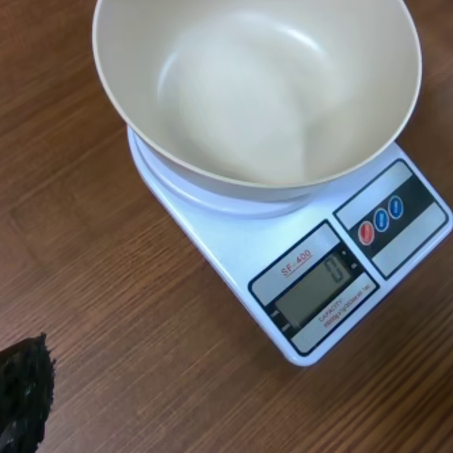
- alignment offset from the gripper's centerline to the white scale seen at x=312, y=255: Right: 3 centimeters / down: 7 centimeters
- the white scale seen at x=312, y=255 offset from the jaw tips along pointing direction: 16 centimeters
